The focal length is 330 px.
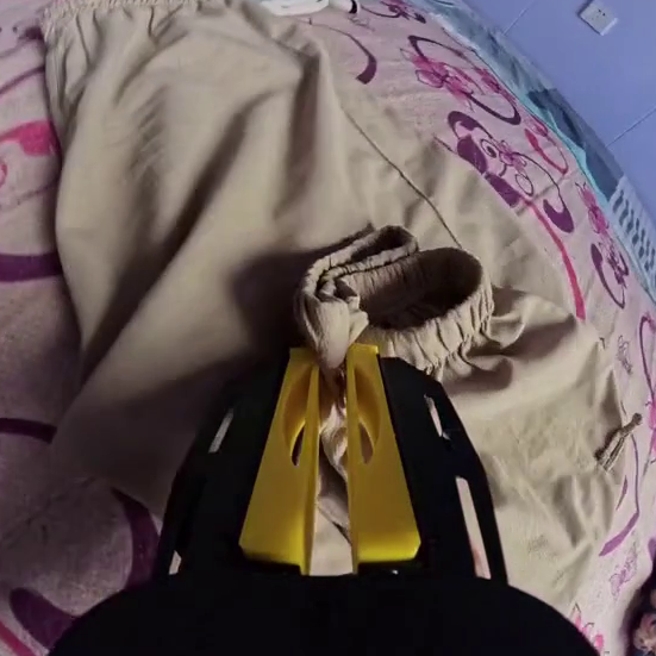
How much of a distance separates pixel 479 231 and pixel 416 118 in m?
0.219

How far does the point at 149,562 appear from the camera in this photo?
0.140 m

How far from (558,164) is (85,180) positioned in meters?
0.738

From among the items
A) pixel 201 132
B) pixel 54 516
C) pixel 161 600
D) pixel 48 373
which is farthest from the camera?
pixel 201 132

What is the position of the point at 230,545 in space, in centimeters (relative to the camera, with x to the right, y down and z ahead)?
(-2.0, 4.4, 5.7)

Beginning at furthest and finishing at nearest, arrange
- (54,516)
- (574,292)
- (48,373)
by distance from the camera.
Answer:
(574,292) → (48,373) → (54,516)

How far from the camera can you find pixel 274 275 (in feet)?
0.633

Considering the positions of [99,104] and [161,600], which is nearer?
[161,600]

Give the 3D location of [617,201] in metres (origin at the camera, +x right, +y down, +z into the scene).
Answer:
(0.802, -0.369, 0.694)

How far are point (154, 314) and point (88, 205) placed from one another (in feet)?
0.311

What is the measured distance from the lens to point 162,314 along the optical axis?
0.161 m

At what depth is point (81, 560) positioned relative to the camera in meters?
0.125

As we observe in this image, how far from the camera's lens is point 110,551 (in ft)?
0.439

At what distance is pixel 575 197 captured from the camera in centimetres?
51.2

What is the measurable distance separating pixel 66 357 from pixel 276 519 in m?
0.173

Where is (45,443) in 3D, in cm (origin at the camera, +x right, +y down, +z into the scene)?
(-15.6, 6.0, 13.9)

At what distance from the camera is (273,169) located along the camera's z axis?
22.0 centimetres

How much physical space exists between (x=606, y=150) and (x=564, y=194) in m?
0.767

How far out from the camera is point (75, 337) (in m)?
0.166

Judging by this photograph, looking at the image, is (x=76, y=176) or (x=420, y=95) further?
(x=420, y=95)

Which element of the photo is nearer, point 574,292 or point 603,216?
point 574,292

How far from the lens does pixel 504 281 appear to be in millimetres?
268

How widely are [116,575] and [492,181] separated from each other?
0.532 meters
